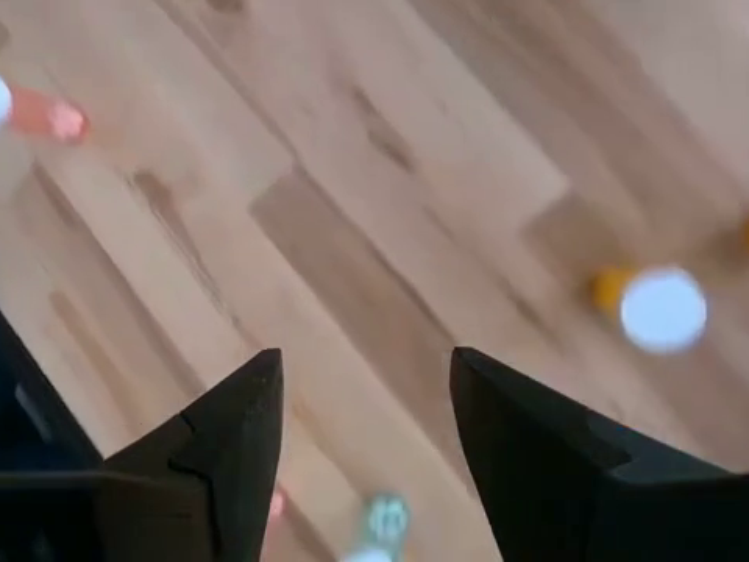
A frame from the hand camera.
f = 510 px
**Question:** how much do we shift the wrist sideways to center the fingers on the white cap located at column 665, row 309
(Unit: cm)
**Answer:** Right 10.8 centimeters

**Question:** How far is the white cap located at column 665, row 309 in front of your fingers, counting only the direction they point, in cm?
**Answer:** 6.6 centimeters

